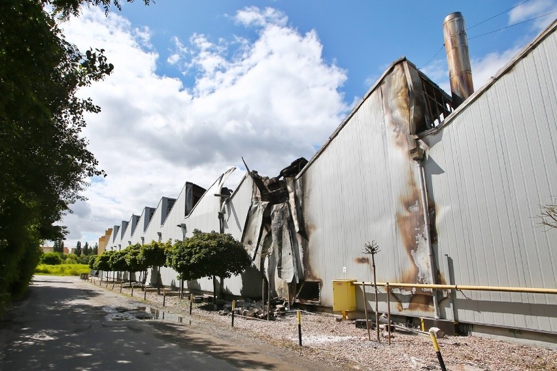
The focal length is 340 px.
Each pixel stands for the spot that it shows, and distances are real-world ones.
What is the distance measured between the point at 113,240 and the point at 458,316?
64.8 metres

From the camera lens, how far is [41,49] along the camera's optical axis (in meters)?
5.71

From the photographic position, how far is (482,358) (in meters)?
7.56

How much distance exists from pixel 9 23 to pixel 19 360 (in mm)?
7006

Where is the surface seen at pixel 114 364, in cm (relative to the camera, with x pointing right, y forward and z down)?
(-349, 728, 379)

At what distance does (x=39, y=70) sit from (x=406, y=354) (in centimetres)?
932

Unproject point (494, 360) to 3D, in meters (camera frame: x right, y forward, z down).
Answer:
(4.71, 7.48, 3.81)

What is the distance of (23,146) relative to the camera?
8.80 metres

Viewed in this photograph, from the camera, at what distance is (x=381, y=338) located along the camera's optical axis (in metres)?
9.87

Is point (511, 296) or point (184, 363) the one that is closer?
point (184, 363)

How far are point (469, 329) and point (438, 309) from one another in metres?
0.93

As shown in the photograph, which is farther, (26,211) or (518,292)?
(26,211)

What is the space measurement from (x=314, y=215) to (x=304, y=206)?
912 millimetres

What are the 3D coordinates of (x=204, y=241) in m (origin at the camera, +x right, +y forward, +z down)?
(-3.88, 17.95, 2.92)

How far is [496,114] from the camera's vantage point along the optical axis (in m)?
9.91

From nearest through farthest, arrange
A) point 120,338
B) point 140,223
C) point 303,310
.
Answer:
point 120,338 → point 303,310 → point 140,223

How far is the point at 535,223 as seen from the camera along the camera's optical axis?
8.69m

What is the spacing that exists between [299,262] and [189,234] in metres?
14.9

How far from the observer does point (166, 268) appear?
108 feet

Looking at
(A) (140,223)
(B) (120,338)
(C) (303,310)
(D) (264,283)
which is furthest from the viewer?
(A) (140,223)

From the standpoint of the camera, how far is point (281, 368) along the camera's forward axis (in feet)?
23.4

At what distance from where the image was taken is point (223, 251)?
17672 millimetres

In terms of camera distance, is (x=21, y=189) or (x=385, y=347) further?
(x=21, y=189)
